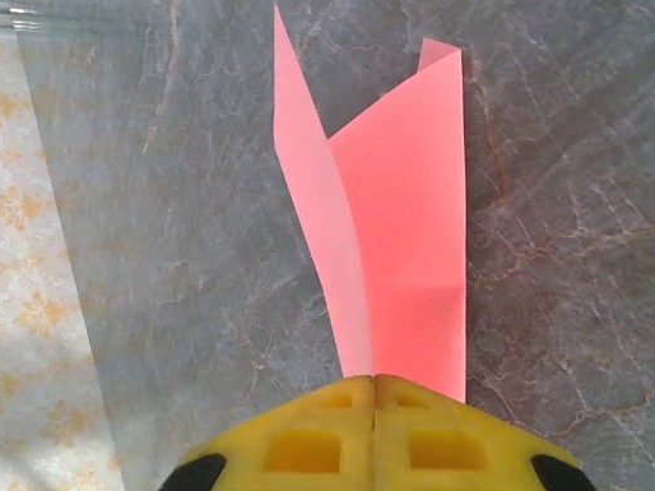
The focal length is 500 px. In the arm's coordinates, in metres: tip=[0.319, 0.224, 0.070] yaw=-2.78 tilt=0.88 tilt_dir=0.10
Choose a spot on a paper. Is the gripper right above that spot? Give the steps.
Paper: at (376, 190)
Where the gripper would land: (539, 316)
Gap right in the image ≈ -0.056 m
Gap up in the image ≈ 0.024 m
Image right, in the arm's axes = (cos(yaw), sin(yaw)) = (cos(-2.78), sin(-2.78)) = (-0.935, -0.354)
Image up, in the arm's axes = (-sin(yaw), cos(yaw)) = (0.354, -0.935)
Move = gap right × image right + gap up × image up = -0.056 × (-0.935, -0.354) + 0.024 × (0.354, -0.935) = (0.061, -0.003) m
Goal = tip + move = (0.319, 0.224) + (0.061, -0.003) = (0.380, 0.221) m
Length of the move = √(0.061² + (-0.003)²) = 0.061 m
Lined up (within 0.02 m)? 0.061 ≥ 0.02, so no
